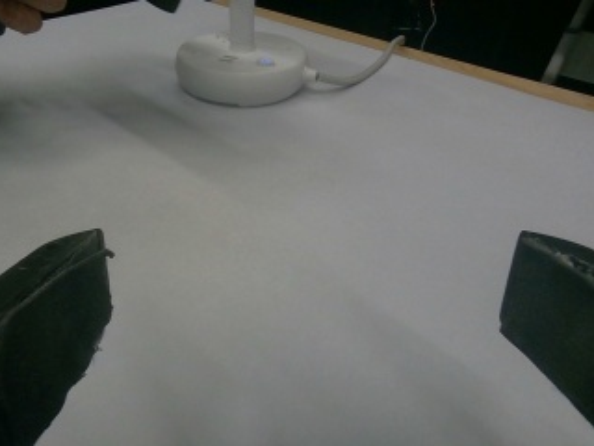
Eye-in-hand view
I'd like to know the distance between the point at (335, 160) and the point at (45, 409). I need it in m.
Around 0.24 metres
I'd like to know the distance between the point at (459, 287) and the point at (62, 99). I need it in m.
Around 0.33 metres
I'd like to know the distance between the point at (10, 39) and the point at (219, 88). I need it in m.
Around 0.28 metres
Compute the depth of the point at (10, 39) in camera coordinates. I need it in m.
Around 0.41 metres
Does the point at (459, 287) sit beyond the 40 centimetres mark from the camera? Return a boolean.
False
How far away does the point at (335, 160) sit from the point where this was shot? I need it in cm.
Around 28 centimetres
